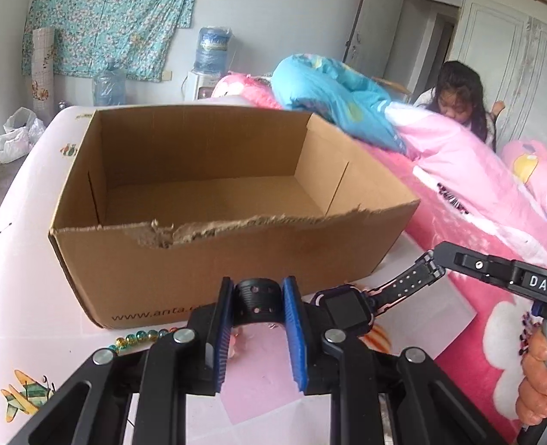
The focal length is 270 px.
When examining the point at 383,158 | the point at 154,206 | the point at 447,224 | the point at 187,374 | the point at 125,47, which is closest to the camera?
the point at 187,374

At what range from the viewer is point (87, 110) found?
48.8 centimetres

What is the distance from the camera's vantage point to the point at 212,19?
153.4 cm

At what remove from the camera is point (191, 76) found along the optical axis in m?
1.733

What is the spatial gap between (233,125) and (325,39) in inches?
90.01

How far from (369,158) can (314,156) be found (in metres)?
0.105

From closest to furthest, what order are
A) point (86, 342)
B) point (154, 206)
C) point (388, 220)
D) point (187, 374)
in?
point (187, 374), point (86, 342), point (388, 220), point (154, 206)

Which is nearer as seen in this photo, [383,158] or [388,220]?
[388,220]

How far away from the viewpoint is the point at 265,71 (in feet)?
6.485

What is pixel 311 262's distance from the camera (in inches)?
8.09

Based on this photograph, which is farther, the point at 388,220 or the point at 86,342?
the point at 388,220

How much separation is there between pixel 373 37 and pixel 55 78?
2.856m

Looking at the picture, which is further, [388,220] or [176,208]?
[176,208]

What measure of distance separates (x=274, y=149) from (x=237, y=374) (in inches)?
11.99

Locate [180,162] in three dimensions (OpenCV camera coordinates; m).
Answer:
(-0.121, -0.079, 0.328)

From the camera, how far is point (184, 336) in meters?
0.073

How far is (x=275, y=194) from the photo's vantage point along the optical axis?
0.371 meters

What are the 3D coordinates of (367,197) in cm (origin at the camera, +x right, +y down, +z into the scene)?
(10.9, -2.9, 29.4)

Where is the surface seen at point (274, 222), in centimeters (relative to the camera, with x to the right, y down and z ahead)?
(0.1, 0.0, 15.8)

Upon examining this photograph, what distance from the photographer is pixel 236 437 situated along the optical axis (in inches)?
5.27

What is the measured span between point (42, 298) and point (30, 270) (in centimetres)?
3.9

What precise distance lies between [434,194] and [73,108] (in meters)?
0.866

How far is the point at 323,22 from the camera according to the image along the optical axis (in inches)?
72.39
